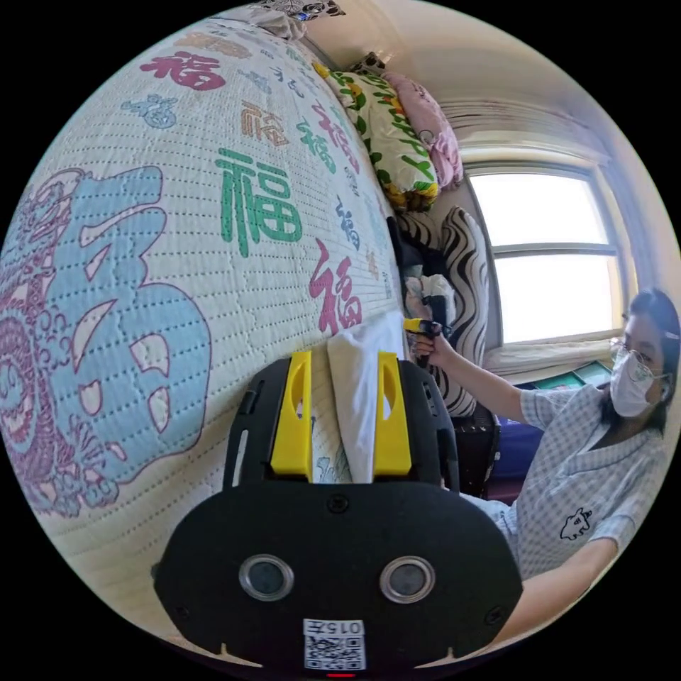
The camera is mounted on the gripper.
Pixel (x=501, y=318) is less than 260 centimetres from camera, true?
Yes.
Find the distance between the white t-shirt at (x=358, y=404) and the camera. Roughly is fine. Say it as you would aloud.
Twenty-one centimetres.
Quick one: depth of the striped cushion at (x=471, y=284)? Roughly is fine. Say it as you would aloud.
Seventy-seven centimetres.
Q: distance between the white t-shirt at (x=358, y=404) and the striped cushion at (x=471, y=284)? Roughly is fine. Say it as you would aloud.
Eighty-seven centimetres.
